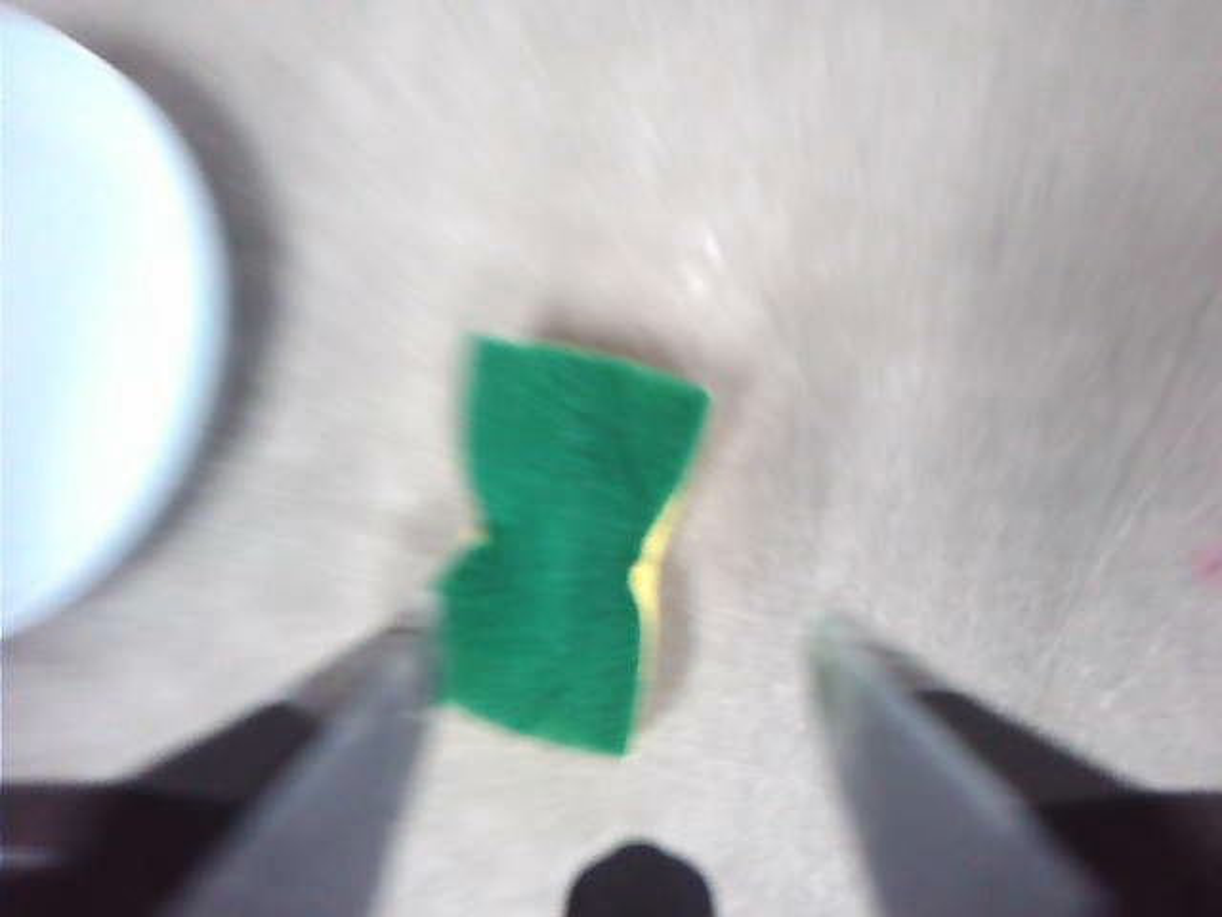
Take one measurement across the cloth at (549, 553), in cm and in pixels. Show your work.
Real size ≈ 9.7 cm
Edges: (509, 730), (596, 352)
Apparent size = √((596 − 509)² + (730 − 352)²) = 388 px
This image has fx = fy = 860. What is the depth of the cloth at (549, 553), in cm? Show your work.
Depth = focal length × real size ÷ apparent size = 860 × 9.7 ÷ 388 = 21.5 cm
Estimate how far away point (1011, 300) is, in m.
0.246
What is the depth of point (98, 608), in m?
0.275
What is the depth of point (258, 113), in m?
0.285
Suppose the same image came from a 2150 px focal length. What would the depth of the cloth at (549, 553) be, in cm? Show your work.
Depth = focal length × real size ÷ apparent size = 2150 × 9.7 ÷ 388 = 53.8 cm
